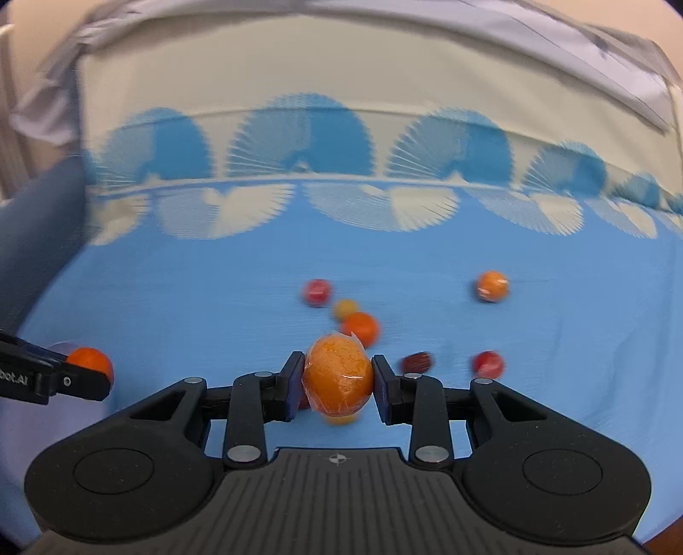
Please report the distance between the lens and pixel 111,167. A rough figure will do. Pixel 111,167 has a depth from the camera of 0.50 meters.
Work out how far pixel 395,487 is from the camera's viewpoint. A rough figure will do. Pixel 395,487 has a depth from the camera of 0.05 meters.
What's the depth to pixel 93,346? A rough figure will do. The camera depth at pixel 93,346 is 0.32 meters.
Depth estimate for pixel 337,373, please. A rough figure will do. Measured from the camera, pixel 337,373 is 0.12 meters away.
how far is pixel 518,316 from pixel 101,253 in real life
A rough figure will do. Taking depth into account, pixel 101,253 and pixel 518,316 are 0.67 meters apart.
